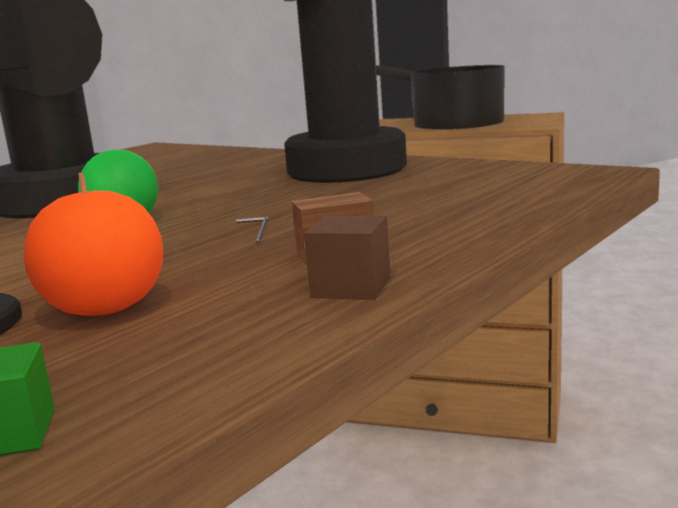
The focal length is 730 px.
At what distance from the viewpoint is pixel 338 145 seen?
25.11 inches

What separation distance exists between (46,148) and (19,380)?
417 millimetres

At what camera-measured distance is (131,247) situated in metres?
0.348

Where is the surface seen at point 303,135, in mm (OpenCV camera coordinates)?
(-33, -113, 700)

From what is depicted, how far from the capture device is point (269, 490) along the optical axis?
1.531 metres

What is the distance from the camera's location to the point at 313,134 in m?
0.672

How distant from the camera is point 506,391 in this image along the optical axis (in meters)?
1.605

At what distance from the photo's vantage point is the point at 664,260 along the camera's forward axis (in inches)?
107.10

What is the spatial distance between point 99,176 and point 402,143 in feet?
0.907

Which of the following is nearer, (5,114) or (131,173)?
(131,173)

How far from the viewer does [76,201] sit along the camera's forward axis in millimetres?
350

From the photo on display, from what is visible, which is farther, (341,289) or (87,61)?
(87,61)

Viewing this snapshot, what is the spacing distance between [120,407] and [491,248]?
237mm

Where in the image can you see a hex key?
(256, 219)

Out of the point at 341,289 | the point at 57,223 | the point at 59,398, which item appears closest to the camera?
the point at 59,398

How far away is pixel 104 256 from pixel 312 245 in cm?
9.8

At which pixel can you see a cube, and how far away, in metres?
(347, 257), 0.359 metres

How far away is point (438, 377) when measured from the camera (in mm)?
1659

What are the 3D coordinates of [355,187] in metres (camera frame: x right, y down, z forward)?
(0.014, -0.056, 0.623)
